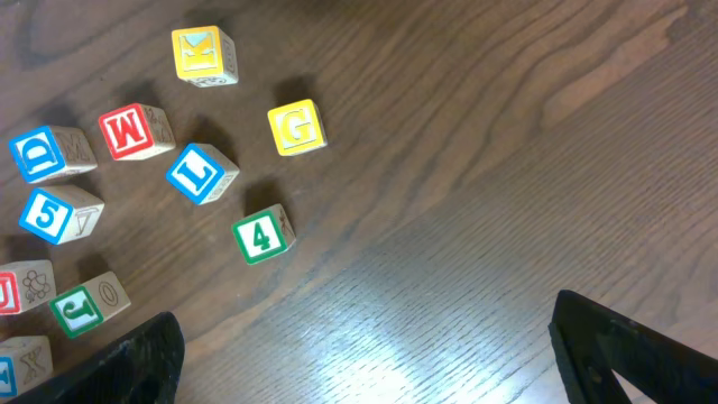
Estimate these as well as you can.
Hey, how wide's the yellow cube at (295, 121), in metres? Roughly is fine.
Something like 0.03 m.
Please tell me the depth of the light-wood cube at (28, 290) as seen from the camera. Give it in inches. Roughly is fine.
It's about 10 in away.
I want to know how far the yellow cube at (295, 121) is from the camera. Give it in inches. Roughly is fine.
Roughly 9 in from the viewpoint.
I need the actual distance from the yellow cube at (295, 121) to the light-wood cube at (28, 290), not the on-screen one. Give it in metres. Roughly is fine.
Around 0.23 m, point to point.
